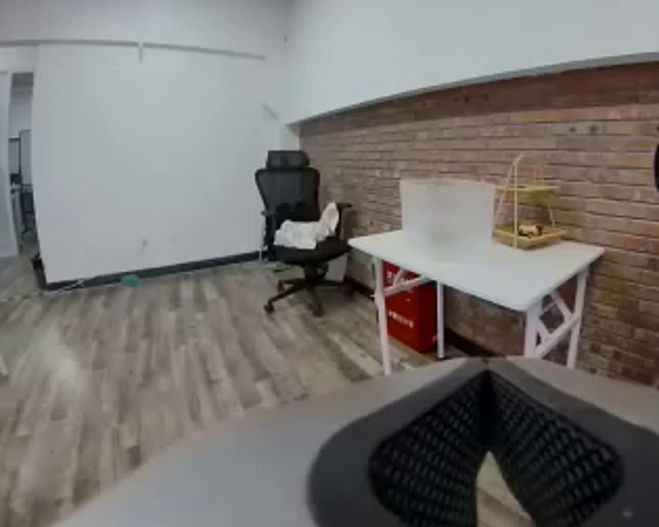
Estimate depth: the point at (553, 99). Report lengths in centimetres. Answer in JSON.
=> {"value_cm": 84.4}
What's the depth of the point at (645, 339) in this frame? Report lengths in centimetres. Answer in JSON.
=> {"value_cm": 72.9}
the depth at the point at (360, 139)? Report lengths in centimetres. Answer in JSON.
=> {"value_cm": 203.4}
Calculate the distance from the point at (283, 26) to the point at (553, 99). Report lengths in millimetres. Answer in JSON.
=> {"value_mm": 2945}
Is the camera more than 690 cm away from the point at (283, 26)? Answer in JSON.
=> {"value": false}
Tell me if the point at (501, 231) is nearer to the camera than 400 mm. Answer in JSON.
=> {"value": false}
